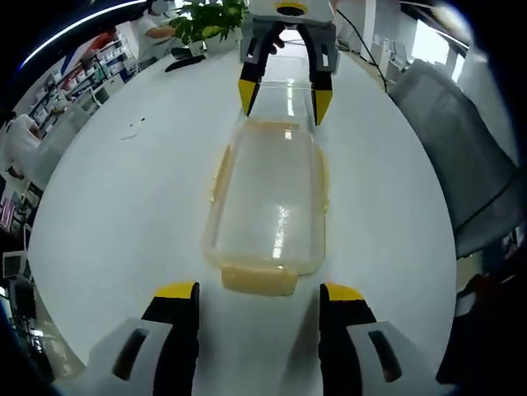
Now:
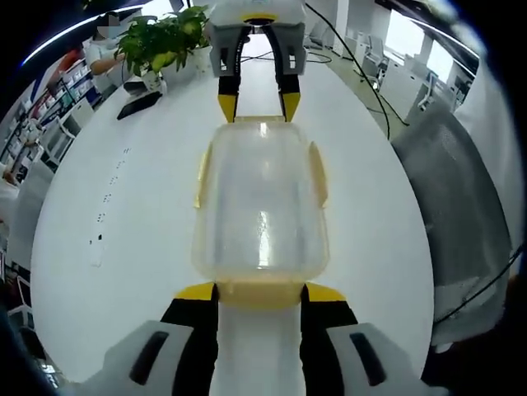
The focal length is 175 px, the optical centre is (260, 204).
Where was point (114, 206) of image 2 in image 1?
[161, 103]
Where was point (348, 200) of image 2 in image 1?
[343, 101]
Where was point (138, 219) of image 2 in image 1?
[183, 103]
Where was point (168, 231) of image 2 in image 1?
[207, 104]
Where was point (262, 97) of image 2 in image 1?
[285, 59]
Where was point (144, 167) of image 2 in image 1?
[192, 84]
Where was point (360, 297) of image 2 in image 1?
[359, 148]
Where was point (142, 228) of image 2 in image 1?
[185, 106]
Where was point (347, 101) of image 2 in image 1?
[353, 68]
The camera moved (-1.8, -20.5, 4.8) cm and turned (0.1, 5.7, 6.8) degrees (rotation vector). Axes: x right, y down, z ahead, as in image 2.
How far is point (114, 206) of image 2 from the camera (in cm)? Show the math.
Same point in image 1: (161, 103)
Lens distortion: too large to triangulate
Depth ≈ 23.4 cm
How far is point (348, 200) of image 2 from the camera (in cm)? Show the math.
Same point in image 1: (343, 101)
Lens distortion: too large to triangulate
Depth ≈ 22.7 cm
